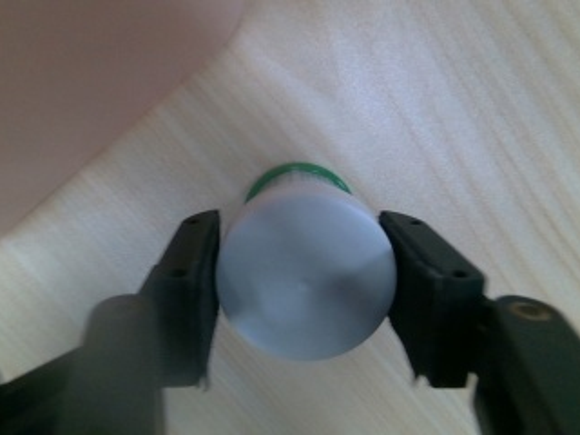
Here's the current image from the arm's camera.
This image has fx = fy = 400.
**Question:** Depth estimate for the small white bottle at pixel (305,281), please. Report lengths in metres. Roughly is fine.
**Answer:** 0.08 metres

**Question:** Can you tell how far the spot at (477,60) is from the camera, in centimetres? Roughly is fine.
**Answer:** 13 centimetres

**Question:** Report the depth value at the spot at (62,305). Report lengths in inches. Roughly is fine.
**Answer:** 6 inches

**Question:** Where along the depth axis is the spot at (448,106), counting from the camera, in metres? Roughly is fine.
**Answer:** 0.13 metres

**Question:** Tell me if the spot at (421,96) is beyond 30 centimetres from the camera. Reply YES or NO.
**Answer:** NO

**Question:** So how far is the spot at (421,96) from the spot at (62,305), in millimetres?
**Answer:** 152 millimetres

